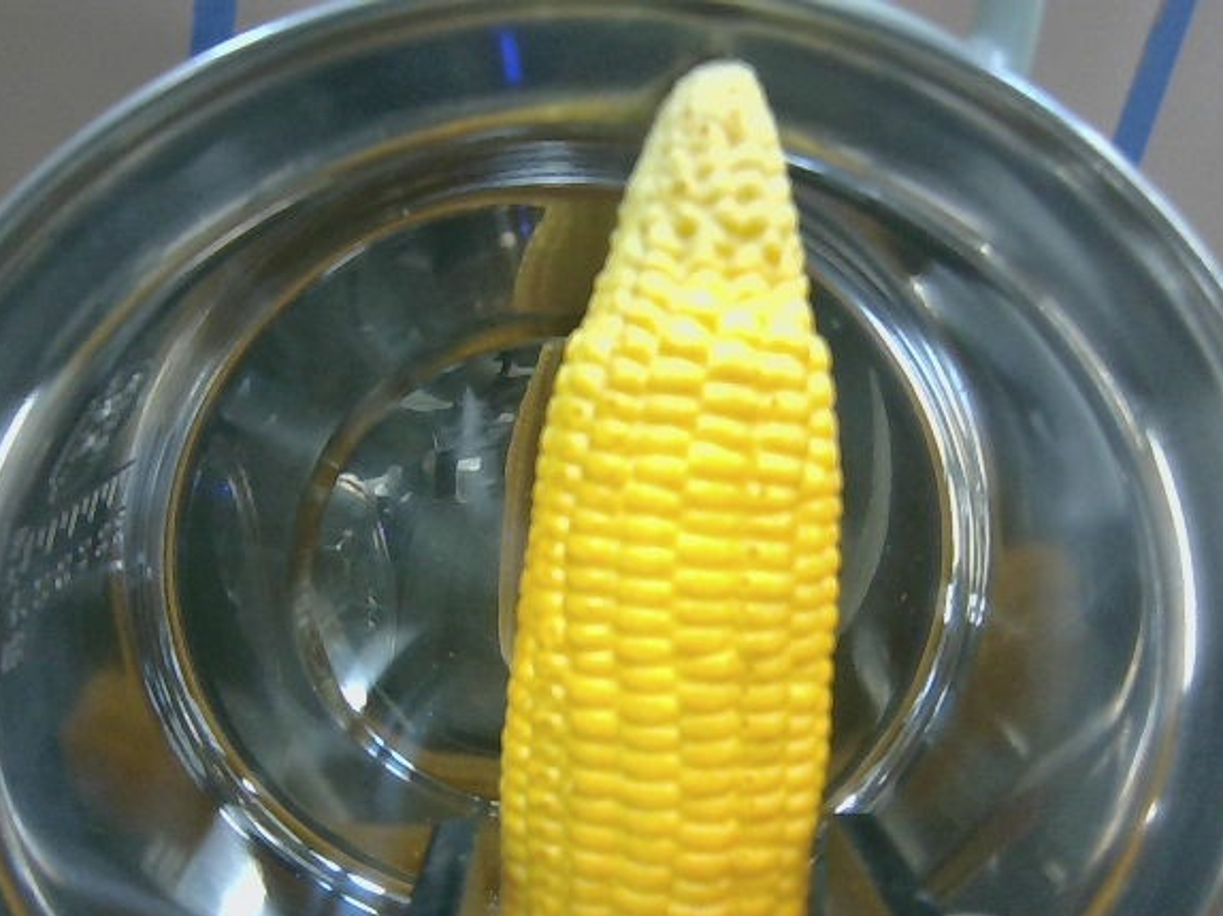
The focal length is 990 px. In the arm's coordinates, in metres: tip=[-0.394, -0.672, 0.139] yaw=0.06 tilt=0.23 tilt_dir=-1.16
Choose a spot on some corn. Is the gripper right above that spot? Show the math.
Corn: pixel (665, 735)
Spot straight below the gripper: (650, 868)
Error right in the picture ≈ -0.002 m
Error up in the picture ≈ 0.037 m
Picture right, in the arm's axes = (cos(yaw), sin(yaw)) = (cos(0.06), sin(0.06)) = (0.998, 0.060)
Picture up, in the arm's axes = (-sin(yaw), cos(yaw)) = (-0.060, 0.998)
Move = error right * picture right + error up * picture up = -0.002 * (0.998, 0.060) + 0.037 * (-0.060, 0.998) = (-0.004, 0.037) m
Goal = tip + move = (-0.394, -0.672) + (-0.004, 0.037) = (-0.398, -0.635) m
Distance to move = sqrt((-0.004)^2 + 0.037^2) = 0.037 m
Lined up (within 0.02 m)? 0.037 >= 0.02, so no
